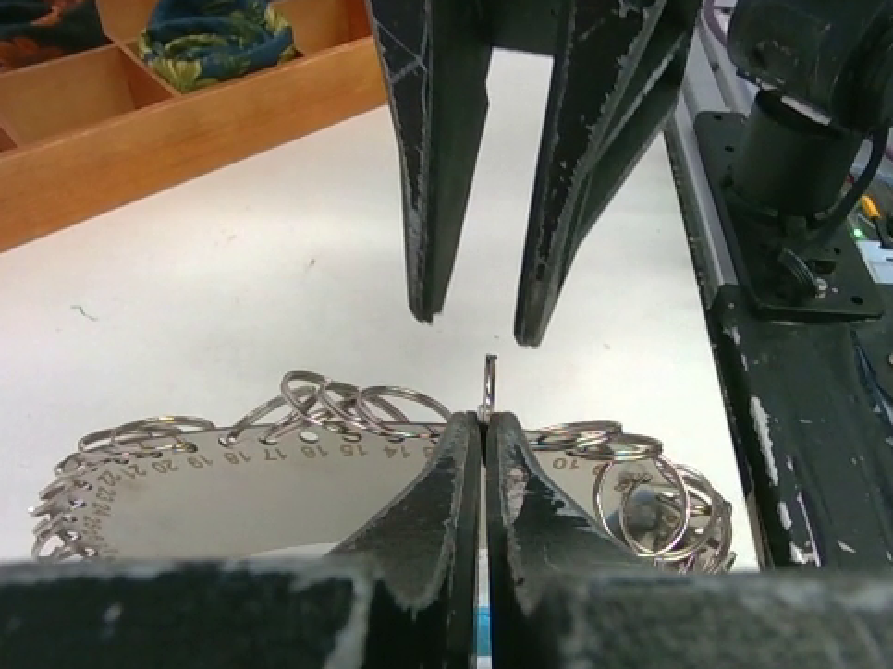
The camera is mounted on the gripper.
Question: Should the hand be moved left or right to match up with the wooden compartment tray at (10, 158)?
Answer: left

Question: tcp to the wooden compartment tray at (10, 158) along the approach axis, how far
In centimetres, please. Roughly is fine. Spell it out.
Answer: twenty-one centimetres

